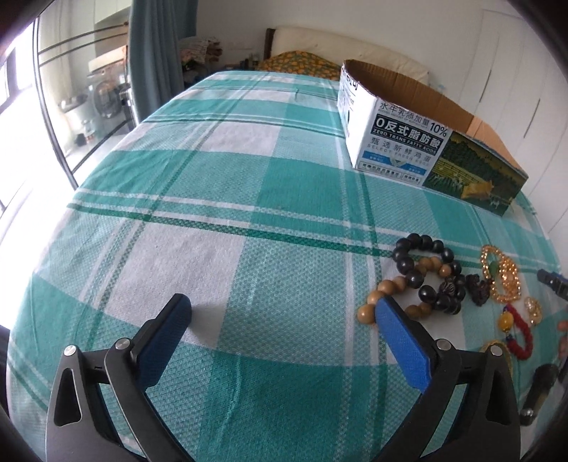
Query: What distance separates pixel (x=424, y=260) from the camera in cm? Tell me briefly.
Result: Roughly 13.4 centimeters.
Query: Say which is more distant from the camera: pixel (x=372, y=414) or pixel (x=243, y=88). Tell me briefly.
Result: That would be pixel (x=243, y=88).
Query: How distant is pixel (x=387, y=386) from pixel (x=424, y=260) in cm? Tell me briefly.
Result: Roughly 9.1 centimeters.
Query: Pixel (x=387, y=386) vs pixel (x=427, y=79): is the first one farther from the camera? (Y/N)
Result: N
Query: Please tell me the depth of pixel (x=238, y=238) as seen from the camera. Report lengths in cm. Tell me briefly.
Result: The depth is 14.1 centimeters.
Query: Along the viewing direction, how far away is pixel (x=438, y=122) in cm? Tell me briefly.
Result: I'd estimate 14.3 centimeters.
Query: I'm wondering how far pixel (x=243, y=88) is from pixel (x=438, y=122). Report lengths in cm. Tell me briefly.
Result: approx 35.7 centimeters
